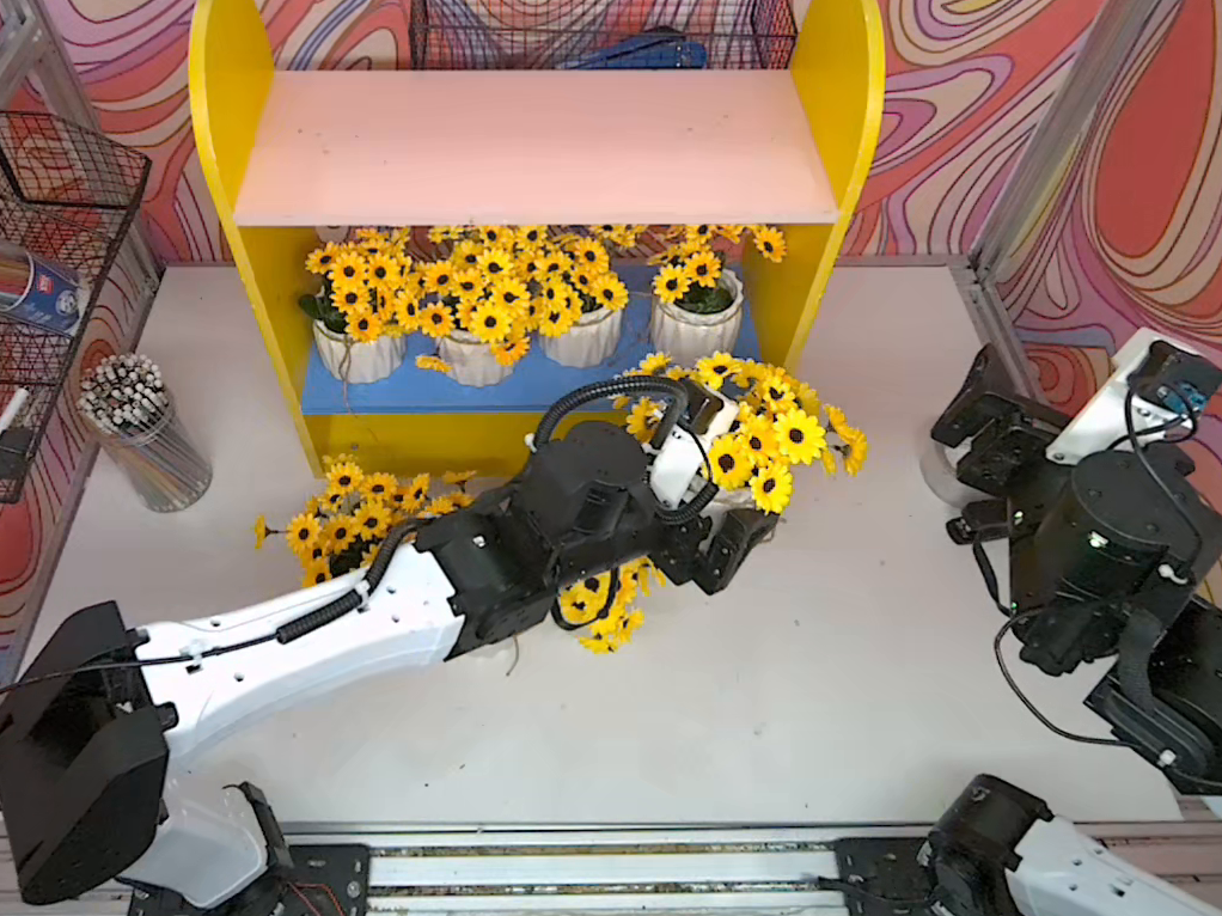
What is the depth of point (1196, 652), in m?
0.448
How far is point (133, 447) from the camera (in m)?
0.889
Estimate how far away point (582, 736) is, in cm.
83.1
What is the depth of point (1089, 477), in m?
0.438
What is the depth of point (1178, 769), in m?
0.430
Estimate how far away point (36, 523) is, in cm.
99.2
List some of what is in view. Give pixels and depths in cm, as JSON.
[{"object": "blue object in rear basket", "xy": [661, 49], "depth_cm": 90.4}, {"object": "clear cup of pencils", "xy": [127, 402], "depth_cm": 84.9}]
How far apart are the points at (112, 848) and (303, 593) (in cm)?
14.7
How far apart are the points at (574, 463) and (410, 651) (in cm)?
14.9
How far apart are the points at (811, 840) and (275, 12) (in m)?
0.998
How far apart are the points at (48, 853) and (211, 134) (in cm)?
46.0
